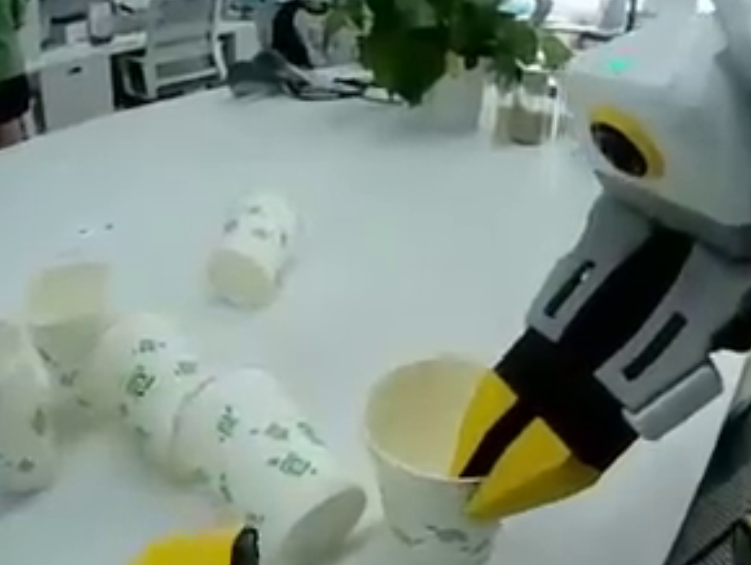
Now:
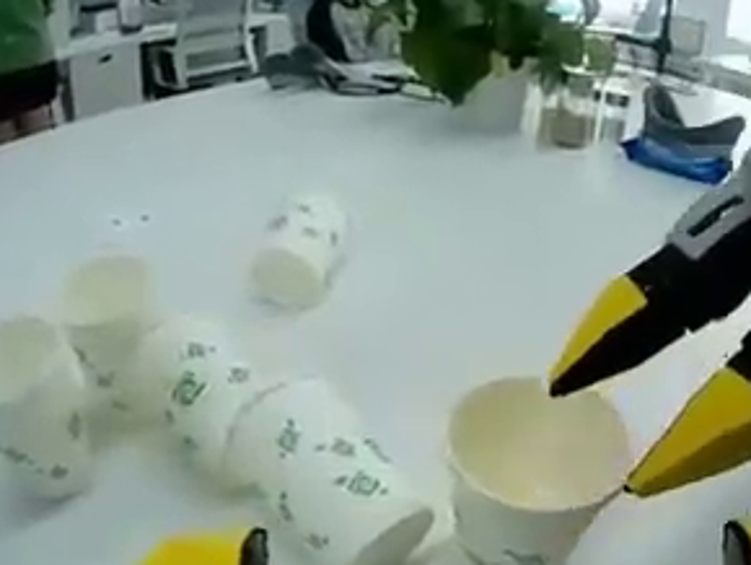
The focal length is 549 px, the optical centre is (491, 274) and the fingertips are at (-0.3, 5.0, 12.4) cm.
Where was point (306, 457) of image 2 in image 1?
[243, 441]
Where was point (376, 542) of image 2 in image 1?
[305, 520]
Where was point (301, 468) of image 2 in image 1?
[238, 451]
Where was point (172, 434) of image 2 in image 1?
[126, 425]
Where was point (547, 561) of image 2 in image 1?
[469, 536]
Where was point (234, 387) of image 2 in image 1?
[180, 379]
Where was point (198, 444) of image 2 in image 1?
[148, 433]
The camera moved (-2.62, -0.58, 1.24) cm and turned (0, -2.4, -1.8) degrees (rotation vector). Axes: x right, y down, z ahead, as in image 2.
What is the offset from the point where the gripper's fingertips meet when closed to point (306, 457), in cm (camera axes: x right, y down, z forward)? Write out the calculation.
Same point in image 1: (243, 441)
Lens distortion: too large to triangulate
Estimated depth ≈ 21.1 cm
Right of the camera ≈ -7.7 cm
Down from the camera ≈ 7.6 cm
Offset = (right, down, depth) - fingertips = (-7.7, 7.6, 21.1) - (-0.3, 5.0, 12.4) = (-7.4, 2.6, 8.7) cm
Between the fingers? no
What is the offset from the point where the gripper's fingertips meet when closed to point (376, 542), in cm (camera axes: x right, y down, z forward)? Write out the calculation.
Same point in image 1: (305, 520)
Lens distortion: too large to triangulate
Estimated depth ≈ 20.0 cm
Right of the camera ≈ -4.6 cm
Down from the camera ≈ 10.9 cm
Offset = (right, down, depth) - fingertips = (-4.6, 10.9, 20.0) - (-0.3, 5.0, 12.4) = (-4.3, 5.9, 7.6) cm
Between the fingers? no
